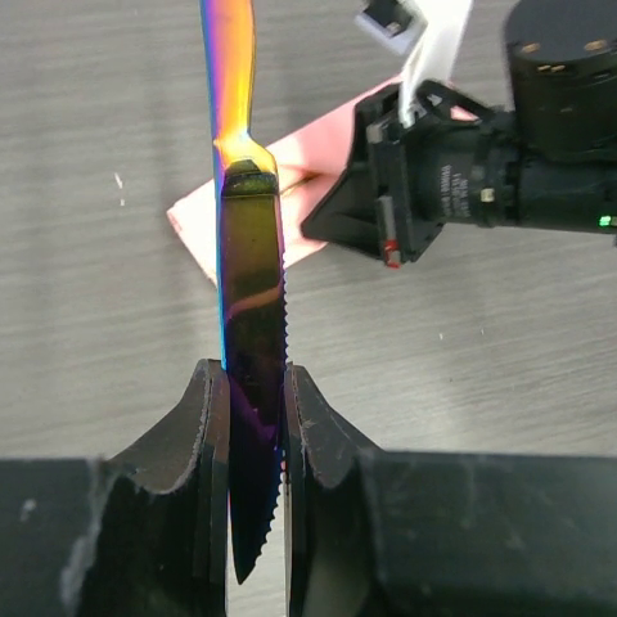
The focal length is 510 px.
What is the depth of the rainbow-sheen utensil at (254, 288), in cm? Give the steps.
True span ≈ 1.7 cm
Endpoints: (218, 291), (283, 287)
Apparent span = √((283 − 218)² + (291 − 287)²) = 65 px
Depth = focal length × true span / apparent span = 510 × 1.7 / 65 = 13.3 cm
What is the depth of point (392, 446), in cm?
37.4
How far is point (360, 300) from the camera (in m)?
0.389
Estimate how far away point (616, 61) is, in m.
0.178
